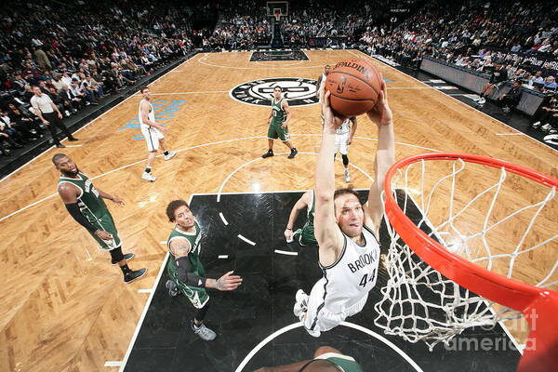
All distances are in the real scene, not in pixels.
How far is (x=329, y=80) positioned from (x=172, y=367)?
3.10m

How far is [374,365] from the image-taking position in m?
2.81

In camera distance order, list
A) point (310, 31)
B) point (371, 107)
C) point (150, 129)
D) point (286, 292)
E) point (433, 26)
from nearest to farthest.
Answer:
point (371, 107) < point (286, 292) < point (150, 129) < point (433, 26) < point (310, 31)

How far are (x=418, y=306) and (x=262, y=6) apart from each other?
34654 mm

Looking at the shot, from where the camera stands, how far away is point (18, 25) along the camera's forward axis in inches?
579

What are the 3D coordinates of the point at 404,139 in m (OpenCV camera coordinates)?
(3.41, -1.26, 7.60)

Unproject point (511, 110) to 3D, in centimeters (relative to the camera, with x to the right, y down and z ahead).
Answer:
(805, -263, 966)

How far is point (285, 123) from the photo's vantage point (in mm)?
6074

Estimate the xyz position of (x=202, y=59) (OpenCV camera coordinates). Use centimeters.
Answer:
(-548, -900, 1989)

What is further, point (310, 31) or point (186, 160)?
point (310, 31)

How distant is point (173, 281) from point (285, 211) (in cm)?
237

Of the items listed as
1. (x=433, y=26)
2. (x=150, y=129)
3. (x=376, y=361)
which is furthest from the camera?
(x=433, y=26)

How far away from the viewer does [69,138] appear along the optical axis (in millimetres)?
8039

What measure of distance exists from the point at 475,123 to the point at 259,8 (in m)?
28.9

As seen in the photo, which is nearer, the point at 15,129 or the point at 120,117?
the point at 15,129

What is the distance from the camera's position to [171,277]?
9.43 feet

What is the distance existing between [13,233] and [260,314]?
15.2ft

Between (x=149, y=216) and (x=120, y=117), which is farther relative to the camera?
(x=120, y=117)

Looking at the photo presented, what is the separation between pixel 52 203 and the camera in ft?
18.0

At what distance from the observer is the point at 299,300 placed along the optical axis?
2707mm

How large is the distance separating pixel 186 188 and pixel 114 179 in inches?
70.1

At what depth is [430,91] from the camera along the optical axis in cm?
1198

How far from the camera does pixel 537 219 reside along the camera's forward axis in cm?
484
